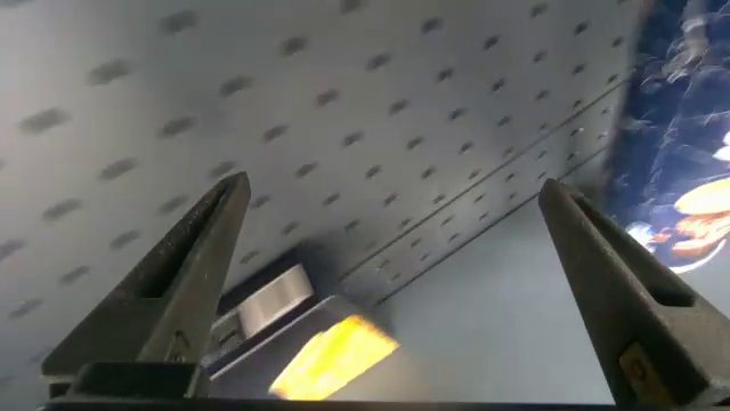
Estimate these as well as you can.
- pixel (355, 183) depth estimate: 19.2 centimetres.
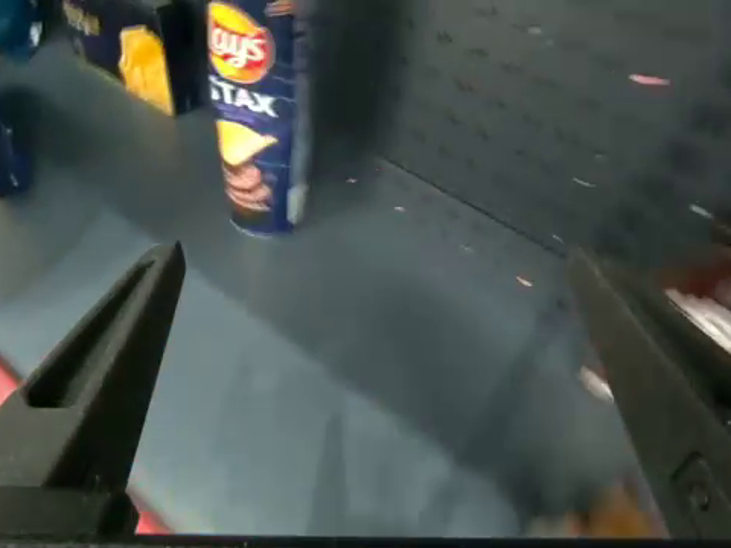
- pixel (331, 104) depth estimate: 42.8 centimetres.
